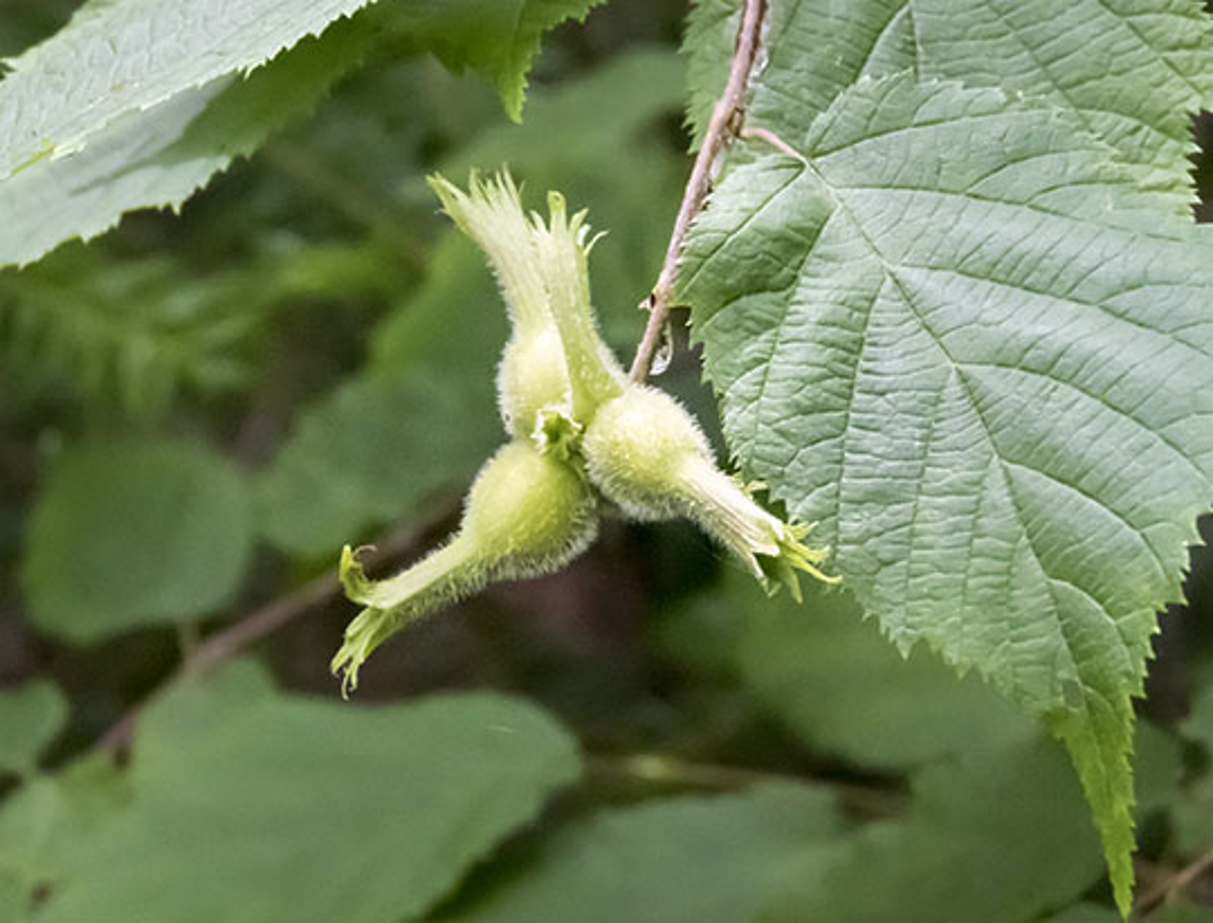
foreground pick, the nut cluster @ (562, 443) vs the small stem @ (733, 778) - the nut cluster
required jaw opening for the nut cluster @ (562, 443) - 53 mm
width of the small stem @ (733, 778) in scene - 4 mm
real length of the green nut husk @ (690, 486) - 33 mm
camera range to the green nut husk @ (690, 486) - 231 mm
